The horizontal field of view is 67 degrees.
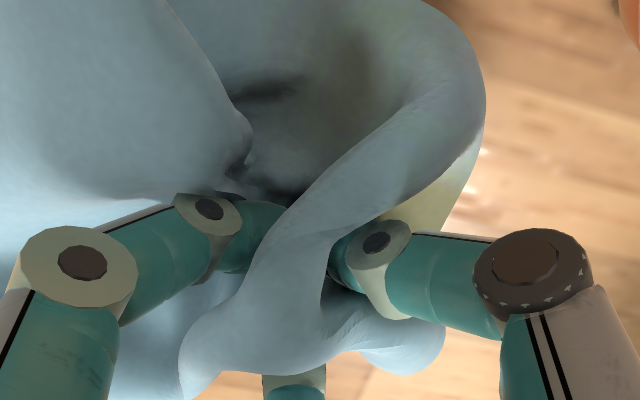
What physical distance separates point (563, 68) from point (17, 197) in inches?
5.24

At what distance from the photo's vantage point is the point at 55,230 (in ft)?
0.26

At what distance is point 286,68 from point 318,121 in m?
0.02

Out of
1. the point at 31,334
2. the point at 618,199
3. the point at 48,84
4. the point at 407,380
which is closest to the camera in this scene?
the point at 31,334

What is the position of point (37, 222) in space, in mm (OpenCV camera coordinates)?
(-71, 6, 122)

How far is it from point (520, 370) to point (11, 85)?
0.10m

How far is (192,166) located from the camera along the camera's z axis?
9.5 centimetres

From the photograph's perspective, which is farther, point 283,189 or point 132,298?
point 283,189

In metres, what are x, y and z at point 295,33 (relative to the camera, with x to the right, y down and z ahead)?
(-0.005, -0.036, 0.104)

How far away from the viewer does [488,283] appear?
79 millimetres

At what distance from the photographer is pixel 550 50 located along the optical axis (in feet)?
0.38

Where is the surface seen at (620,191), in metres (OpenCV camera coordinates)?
(0.086, -0.002, 0.137)

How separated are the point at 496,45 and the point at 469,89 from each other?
0.075ft

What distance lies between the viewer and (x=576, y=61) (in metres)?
0.12

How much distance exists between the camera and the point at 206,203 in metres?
0.11

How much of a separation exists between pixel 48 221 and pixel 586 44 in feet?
0.46

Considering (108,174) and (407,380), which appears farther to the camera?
(407,380)

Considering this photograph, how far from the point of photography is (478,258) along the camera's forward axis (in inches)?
3.34

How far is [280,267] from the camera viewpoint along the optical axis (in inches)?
3.67

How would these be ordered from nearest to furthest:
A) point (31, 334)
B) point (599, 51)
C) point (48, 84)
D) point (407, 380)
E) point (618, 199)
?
point (31, 334) → point (48, 84) → point (599, 51) → point (618, 199) → point (407, 380)

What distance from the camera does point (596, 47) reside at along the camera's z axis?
0.384ft

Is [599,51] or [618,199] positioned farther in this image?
[618,199]

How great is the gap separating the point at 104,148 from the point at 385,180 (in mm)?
55
